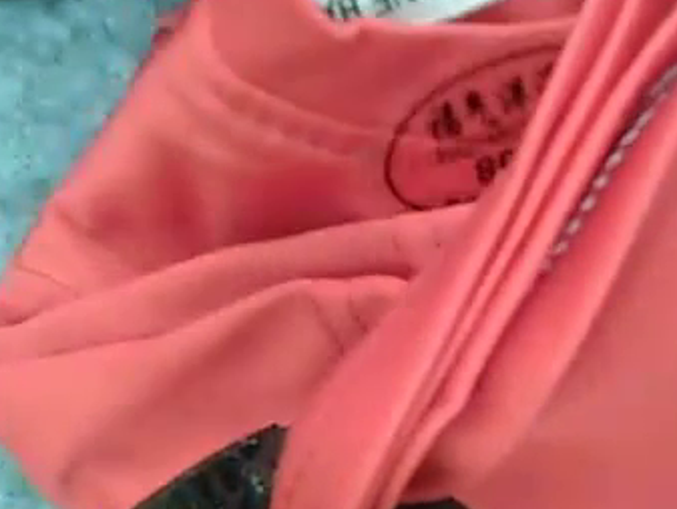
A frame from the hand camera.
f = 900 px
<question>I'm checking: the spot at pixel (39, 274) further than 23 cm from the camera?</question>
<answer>nope</answer>
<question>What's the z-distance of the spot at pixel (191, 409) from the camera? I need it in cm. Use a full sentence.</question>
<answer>The spot at pixel (191, 409) is at a depth of 13.2 cm.</answer>
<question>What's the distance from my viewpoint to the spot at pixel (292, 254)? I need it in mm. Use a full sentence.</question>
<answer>From the viewpoint of this photo, the spot at pixel (292, 254) is 123 mm away.</answer>
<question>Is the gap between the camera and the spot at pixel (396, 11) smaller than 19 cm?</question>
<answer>yep</answer>
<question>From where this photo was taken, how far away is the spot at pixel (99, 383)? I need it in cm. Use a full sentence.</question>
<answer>The estimated depth of the spot at pixel (99, 383) from the camera is 13.0 cm.</answer>
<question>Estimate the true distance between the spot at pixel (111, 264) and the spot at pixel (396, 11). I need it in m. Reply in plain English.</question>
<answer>Straight-line distance, the spot at pixel (111, 264) to the spot at pixel (396, 11): 0.055 m.</answer>
